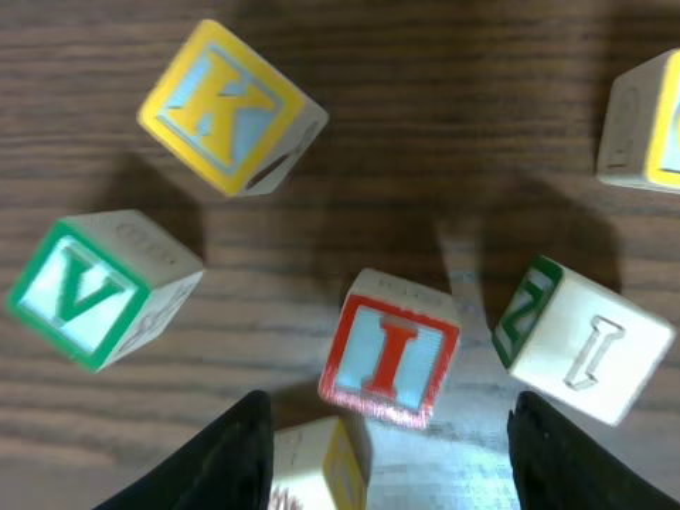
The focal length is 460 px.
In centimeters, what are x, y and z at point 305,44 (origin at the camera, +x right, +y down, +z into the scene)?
(-1.0, -6.1, 13.5)

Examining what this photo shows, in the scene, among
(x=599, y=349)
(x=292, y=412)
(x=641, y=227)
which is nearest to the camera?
(x=599, y=349)

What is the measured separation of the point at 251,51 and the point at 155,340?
9.8 centimetres

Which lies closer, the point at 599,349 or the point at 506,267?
the point at 599,349

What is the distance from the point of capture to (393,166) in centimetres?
13.6

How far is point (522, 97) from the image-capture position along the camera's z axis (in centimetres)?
12.7

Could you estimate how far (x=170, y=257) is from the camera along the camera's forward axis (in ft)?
0.457

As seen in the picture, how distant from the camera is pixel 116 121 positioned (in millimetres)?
148

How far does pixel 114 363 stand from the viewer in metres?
0.161

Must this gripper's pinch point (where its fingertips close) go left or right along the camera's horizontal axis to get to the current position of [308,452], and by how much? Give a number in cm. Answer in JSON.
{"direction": "left", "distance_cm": 1.8}

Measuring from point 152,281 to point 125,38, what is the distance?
0.076m

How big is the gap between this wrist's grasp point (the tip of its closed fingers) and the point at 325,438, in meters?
0.049

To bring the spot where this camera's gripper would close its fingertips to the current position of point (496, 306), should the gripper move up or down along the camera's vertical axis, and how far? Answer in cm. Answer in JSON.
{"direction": "up", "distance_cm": 1.8}

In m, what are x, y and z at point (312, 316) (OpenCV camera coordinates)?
(-0.008, 0.019, 0.147)

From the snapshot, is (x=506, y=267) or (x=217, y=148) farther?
(x=506, y=267)

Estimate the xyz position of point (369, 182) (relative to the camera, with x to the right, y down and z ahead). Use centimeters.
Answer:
(0.9, -2.2, 13.8)

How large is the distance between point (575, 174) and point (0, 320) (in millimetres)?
191

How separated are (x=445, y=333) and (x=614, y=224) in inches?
2.53

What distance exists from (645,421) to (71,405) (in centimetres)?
19.0

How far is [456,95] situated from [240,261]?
82 mm

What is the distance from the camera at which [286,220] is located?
0.471 feet

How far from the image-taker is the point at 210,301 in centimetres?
15.2

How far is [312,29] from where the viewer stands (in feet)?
0.440

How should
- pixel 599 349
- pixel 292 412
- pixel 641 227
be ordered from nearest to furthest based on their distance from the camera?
1. pixel 599 349
2. pixel 641 227
3. pixel 292 412

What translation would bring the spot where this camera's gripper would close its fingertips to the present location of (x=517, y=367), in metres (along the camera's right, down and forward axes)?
(0.035, -0.006, 0.014)

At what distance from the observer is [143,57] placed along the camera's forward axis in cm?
14.3

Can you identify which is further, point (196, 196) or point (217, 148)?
point (196, 196)
